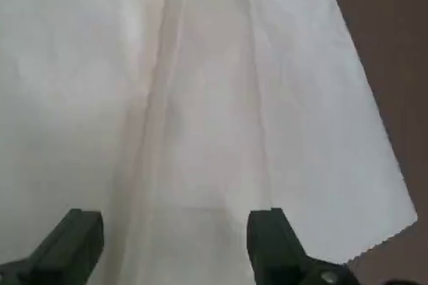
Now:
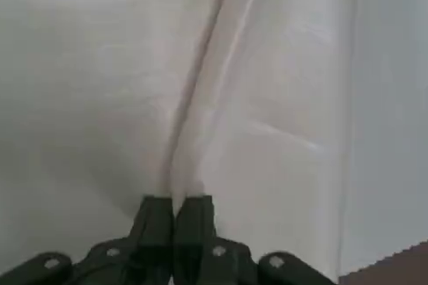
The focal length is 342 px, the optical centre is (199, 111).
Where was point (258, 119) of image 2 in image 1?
[200, 192]
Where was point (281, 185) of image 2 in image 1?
[225, 237]
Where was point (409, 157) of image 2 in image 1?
[325, 198]
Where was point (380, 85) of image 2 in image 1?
[293, 149]
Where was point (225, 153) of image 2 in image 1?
[178, 222]
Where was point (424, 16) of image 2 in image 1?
[321, 89]
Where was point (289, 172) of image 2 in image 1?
[230, 227]
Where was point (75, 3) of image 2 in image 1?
[52, 137]
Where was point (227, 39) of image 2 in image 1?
[167, 140]
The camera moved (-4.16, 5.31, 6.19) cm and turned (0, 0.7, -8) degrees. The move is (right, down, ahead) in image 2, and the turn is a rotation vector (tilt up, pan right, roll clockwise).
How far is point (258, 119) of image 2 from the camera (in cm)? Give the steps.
In image 1: (200, 192)
Lens distortion: small
Corrected for the turn = (200, 192) rotated by (0, -0.7, 8) degrees = (185, 191)
Shift in x = 185 - 258 = -73 px
Pixels from centre = 185 - 199 = -14 px
Depth = (focal length * move right - pixels from centre * move ahead) / shift = (342 * (-4.16) - (-14) * 6.19) / (-73) = (-1422.72 - (-86.66)) / (-73) = -1336.06 / (-73) = 18.3 cm
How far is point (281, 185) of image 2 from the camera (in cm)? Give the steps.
In image 1: (225, 237)
Lens distortion: small
Corrected for the turn = (225, 237) rotated by (0, -0.7, 8) degrees = (203, 239)
Shift in x = 203 - 281 = -78 px
Pixels from centre = 203 - 199 = 4 px
Depth = (focal length * move right - pixels from centre * move ahead) / shift = (342 * (-4.16) - 4 * 6.19) / (-78) = (-1422.72 - 24.76) / (-78) = -1447.48 / (-78) = 18.6 cm
